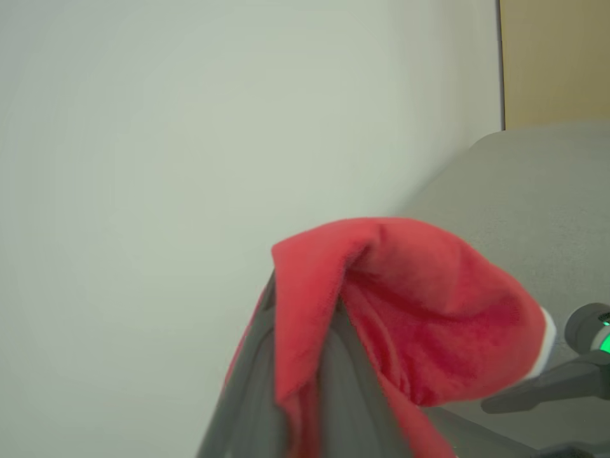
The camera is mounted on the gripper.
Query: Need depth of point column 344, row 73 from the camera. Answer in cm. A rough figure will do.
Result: 75 centimeters from the camera.
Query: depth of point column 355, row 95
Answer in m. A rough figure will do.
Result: Around 0.79 meters.
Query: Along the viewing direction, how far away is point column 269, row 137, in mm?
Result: It's 614 millimeters away.
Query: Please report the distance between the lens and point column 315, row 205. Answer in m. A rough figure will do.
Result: 0.72 meters.
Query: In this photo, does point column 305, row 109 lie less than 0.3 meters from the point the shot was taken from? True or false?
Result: false
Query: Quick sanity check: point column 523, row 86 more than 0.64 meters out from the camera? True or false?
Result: true
